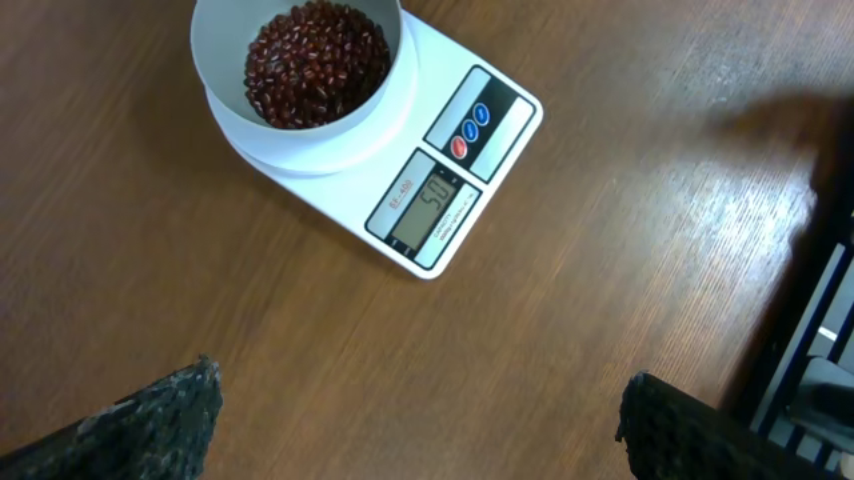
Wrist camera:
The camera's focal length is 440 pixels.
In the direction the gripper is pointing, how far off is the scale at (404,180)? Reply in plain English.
Something like 21.6 cm.
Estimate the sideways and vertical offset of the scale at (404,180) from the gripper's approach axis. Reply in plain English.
It's 1.5 cm to the left and 2.2 cm down.
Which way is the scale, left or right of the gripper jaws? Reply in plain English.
Going by the photo, left.
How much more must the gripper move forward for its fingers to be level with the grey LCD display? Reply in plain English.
About 21.2 cm.
